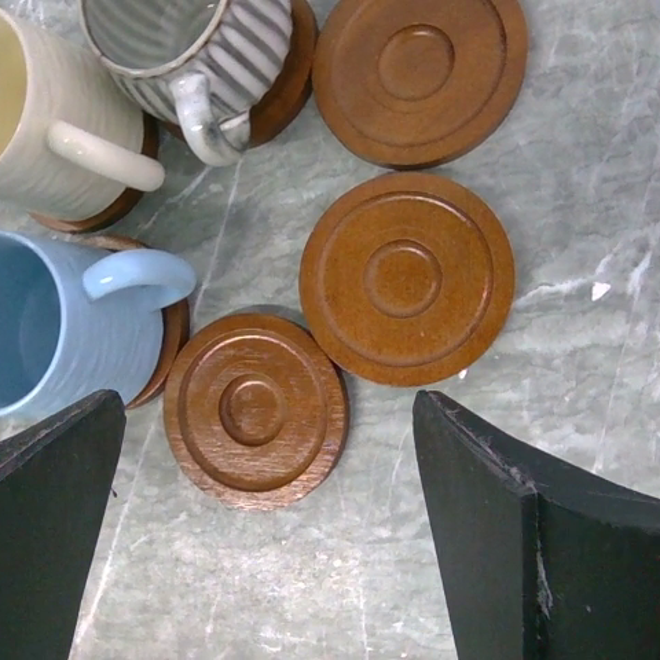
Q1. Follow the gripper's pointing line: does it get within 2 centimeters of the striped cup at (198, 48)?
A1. No

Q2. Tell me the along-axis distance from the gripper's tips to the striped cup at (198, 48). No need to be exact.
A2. About 18 centimeters

